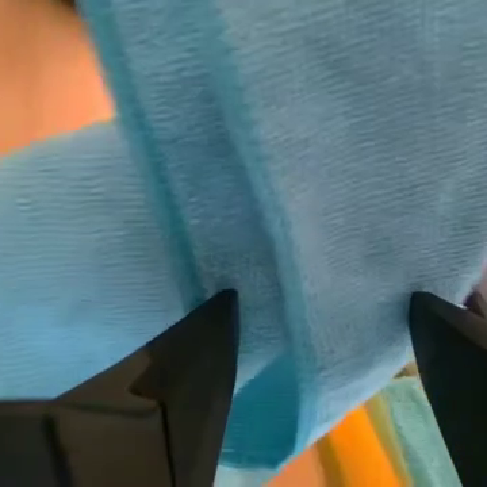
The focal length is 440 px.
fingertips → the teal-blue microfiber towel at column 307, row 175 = 1.5 inches
